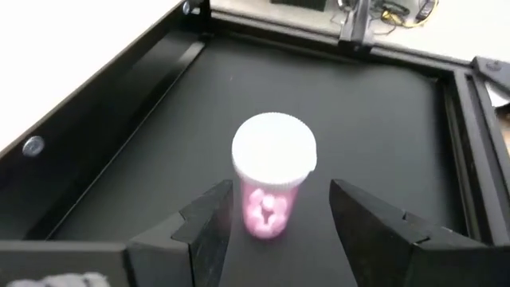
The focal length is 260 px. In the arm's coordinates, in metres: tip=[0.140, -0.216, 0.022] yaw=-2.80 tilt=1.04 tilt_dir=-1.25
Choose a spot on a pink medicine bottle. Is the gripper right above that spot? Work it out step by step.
Pink medicine bottle: pixel (272, 185)
Spot straight below the gripper: (281, 188)
Offset right in the image ≈ -0.006 m
Offset up in the image ≈ -0.013 m
Image right, in the arm's axes = (cos(yaw), sin(yaw)) = (cos(-2.80), sin(-2.80)) = (-0.942, -0.335)
Image up, in the arm's axes = (-sin(yaw), cos(yaw)) = (0.335, -0.942)
Move = offset right × image right + offset up × image up = -0.006 × (-0.942, -0.335) + (-0.013) × (0.335, -0.942) = (0.001, 0.014) m
Goal = tip + move = (0.140, -0.216) + (0.001, 0.014) = (0.141, -0.202) m
Length of the move = √(0.001² + 0.014²) = 0.014 m
Lined up (within 0.02 m)? 0.014 < 0.02, so yes
